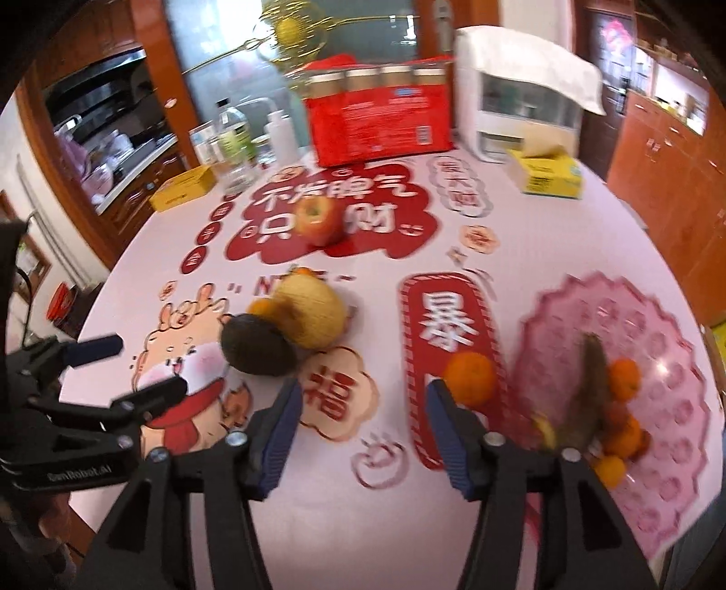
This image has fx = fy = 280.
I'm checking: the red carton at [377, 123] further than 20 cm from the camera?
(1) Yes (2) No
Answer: (1) Yes
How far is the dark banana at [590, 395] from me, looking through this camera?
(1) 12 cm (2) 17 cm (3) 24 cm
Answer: (2) 17 cm
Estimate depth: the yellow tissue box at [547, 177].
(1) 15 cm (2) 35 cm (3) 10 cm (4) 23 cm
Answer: (2) 35 cm
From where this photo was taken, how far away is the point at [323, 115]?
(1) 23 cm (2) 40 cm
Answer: (2) 40 cm
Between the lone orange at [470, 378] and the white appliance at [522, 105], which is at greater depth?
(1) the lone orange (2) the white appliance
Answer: (2) the white appliance
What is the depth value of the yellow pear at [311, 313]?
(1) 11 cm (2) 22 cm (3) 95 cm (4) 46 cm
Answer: (2) 22 cm
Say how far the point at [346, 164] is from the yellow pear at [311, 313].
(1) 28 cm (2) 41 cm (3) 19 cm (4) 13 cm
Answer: (2) 41 cm
